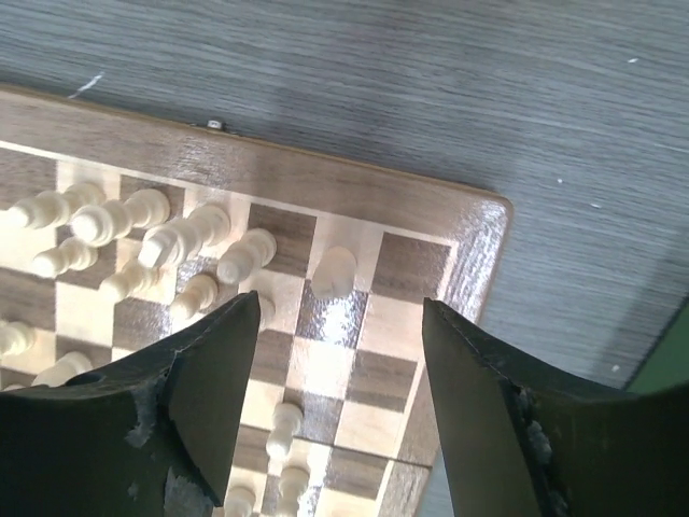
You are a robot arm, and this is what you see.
Depth to the point at (248, 112), please. Tell me briefly.
Answer: Roughly 201 millimetres from the viewpoint.
The point at (581, 24) farther than the point at (220, 349) by? Tell me briefly.
Answer: 73 millimetres, approximately.
What depth does the camera see the point at (286, 347) at? Tell me briefly.
Answer: Somewhere near 207 millimetres.
Is the point at (638, 385) set back farther from the camera than the point at (211, 392)?
Answer: Yes
Need depth of the point at (78, 316) from the camera. Tell me briefly.
Answer: 211 millimetres.
Quick check: how far is the point at (220, 349) from the point at (211, 392)? Answer in a sentence.
Answer: My estimate is 11 millimetres.
